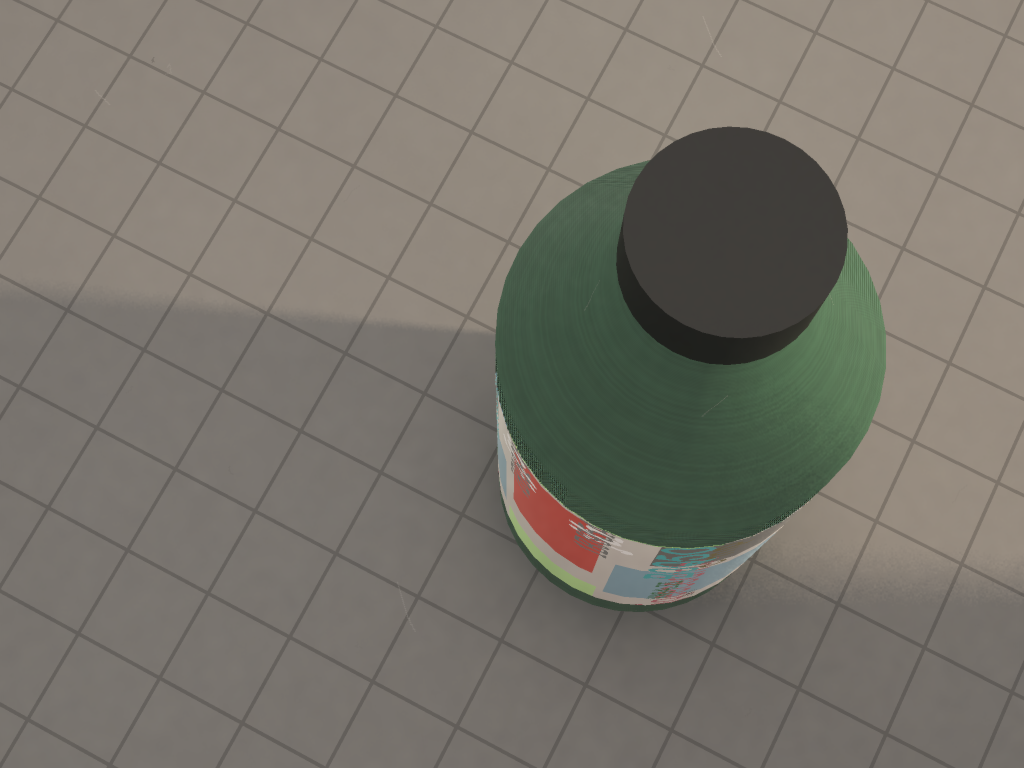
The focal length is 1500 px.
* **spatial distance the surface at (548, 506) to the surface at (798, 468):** 2 in
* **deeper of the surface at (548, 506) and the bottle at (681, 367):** The surface at (548, 506)
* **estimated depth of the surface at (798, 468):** 9 in
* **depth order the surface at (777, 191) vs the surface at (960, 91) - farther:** The surface at (960, 91)
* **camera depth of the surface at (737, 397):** 9 in
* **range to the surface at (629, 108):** 15 in
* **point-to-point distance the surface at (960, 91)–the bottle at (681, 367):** 8 in
